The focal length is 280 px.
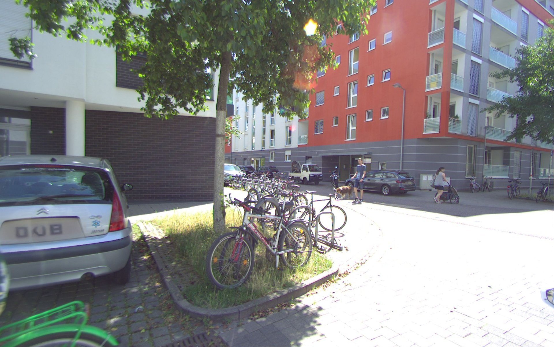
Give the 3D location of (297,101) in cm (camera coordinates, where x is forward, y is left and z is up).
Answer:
(441, -28, 110)

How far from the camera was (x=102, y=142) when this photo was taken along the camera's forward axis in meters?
9.84

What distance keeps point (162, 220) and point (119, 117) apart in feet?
18.1

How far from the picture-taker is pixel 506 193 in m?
16.4

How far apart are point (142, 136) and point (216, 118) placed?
245 inches

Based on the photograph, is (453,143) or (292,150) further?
(292,150)

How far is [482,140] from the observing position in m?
22.2

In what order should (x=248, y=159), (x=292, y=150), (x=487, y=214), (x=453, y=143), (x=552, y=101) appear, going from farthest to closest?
(x=248, y=159)
(x=292, y=150)
(x=453, y=143)
(x=552, y=101)
(x=487, y=214)

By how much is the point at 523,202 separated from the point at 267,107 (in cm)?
1430

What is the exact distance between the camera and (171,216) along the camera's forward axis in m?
6.54

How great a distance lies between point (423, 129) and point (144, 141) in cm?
1769

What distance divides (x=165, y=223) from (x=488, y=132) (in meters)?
25.3

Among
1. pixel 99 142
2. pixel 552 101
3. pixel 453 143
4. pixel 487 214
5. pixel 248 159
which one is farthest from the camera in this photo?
pixel 248 159

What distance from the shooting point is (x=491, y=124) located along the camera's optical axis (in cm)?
2235

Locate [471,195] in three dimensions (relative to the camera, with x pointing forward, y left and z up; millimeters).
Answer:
(16361, -11102, -1081)

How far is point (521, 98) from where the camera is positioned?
15992 mm

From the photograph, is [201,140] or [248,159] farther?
[248,159]

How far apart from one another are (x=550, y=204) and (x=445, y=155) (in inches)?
272

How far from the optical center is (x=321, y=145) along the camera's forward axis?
2902cm

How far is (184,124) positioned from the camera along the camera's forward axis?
1042cm

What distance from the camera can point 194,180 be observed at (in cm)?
1060

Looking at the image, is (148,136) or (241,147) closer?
(148,136)

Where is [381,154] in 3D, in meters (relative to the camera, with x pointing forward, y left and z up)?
(22.72, -8.15, 1.62)
